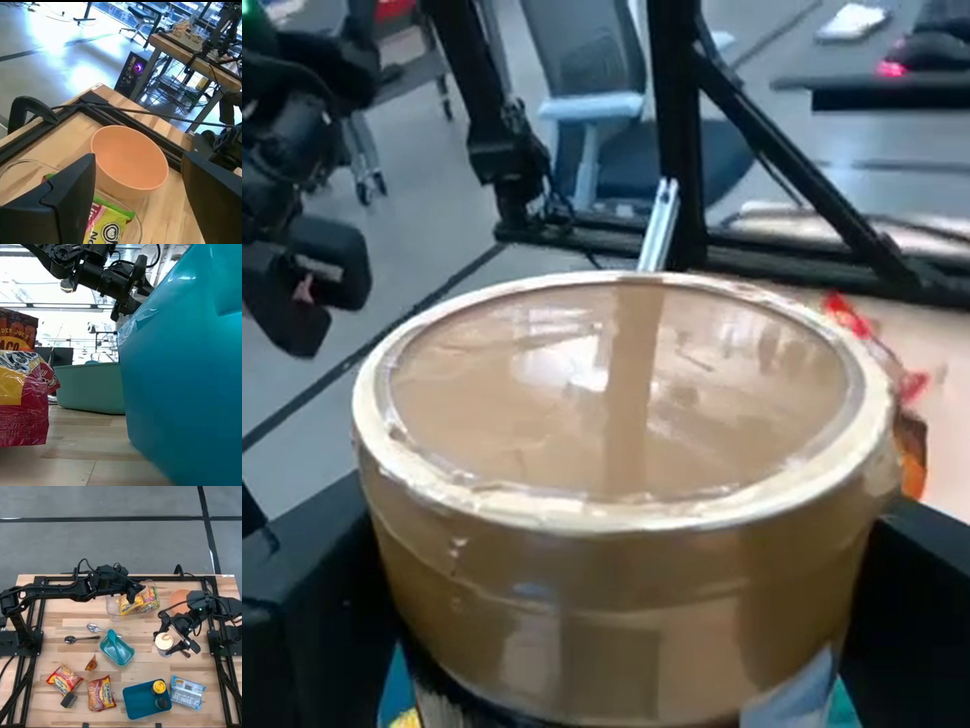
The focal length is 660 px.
Q1. Could you check which is nearer to the camera, the point at x=259, y=409 or the point at x=651, y=666? Reply in plain English.
A1. It's the point at x=651, y=666.

Q2. From where this photo was taken, how far away is the point at x=582, y=143, in mm? Reply in plain English.
A2. It's 1646 mm away.

Q3. Distance of the point at x=675, y=246 from the lens, in mm? Reply in plain English.
A3. Approximately 731 mm.

Q4. Where along the depth axis is the point at x=420, y=251, counting from the camera, in mm? Reply in plain English.
A4. The point at x=420, y=251 sits about 2756 mm away.

Q5. Estimate how far from the lens the point at x=459, y=432 is. (in mm) Reply in plain English.
A5. Maybe 75 mm.

Q6. In this photo, does the point at x=665, y=437 lie less than 120 mm from the point the shot was taken from? True or false?
A6. true

Q7. Determine the distance from the point at x=582, y=143 to the point at x=675, y=246. (in mm) Reply in plain English.
A7. Estimated: 1018 mm.

